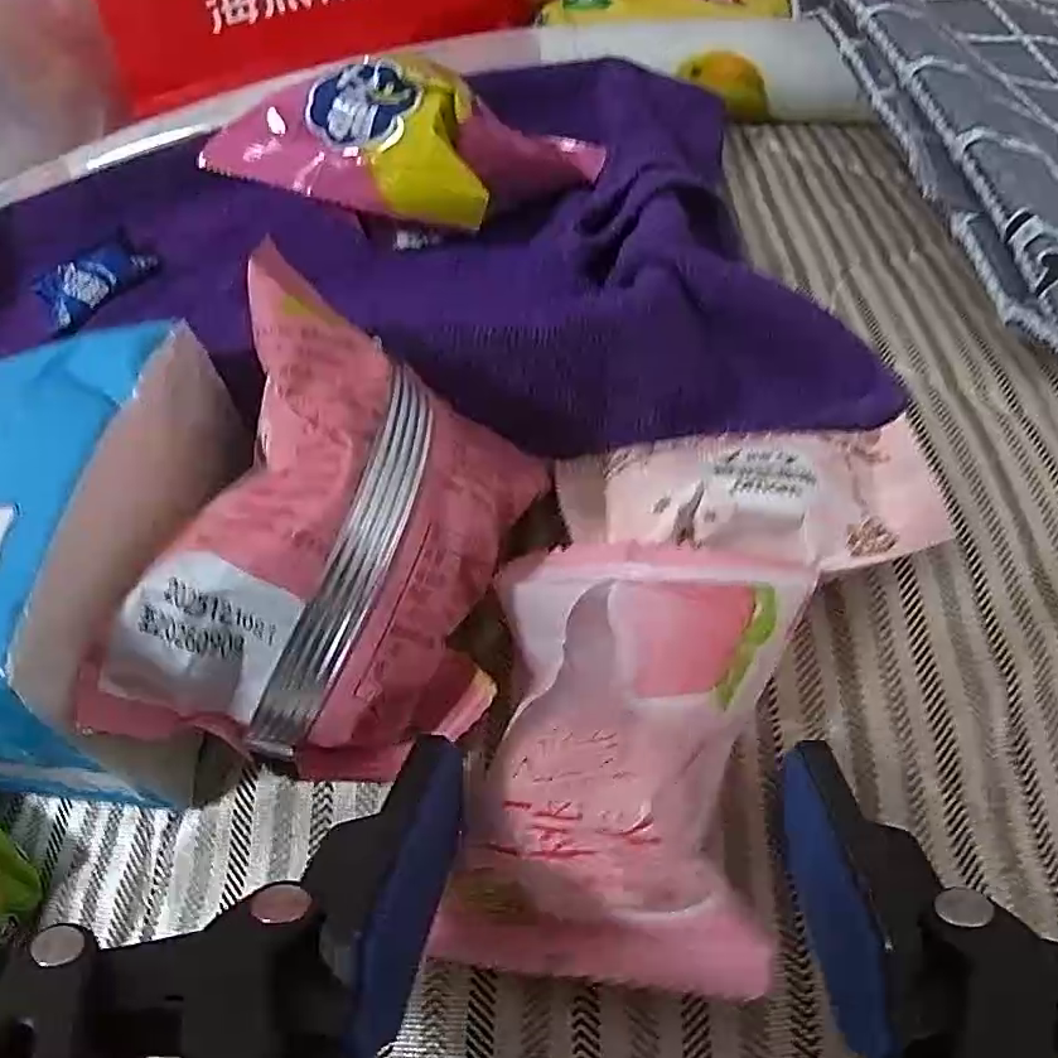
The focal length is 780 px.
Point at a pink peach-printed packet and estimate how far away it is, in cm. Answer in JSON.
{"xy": [837, 501], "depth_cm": 14.2}
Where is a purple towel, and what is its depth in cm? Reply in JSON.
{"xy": [599, 318], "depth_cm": 15.0}
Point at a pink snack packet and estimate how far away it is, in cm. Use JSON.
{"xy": [648, 655], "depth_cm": 11.5}
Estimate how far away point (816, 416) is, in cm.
17.2
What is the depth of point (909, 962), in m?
0.07
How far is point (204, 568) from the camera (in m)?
0.10
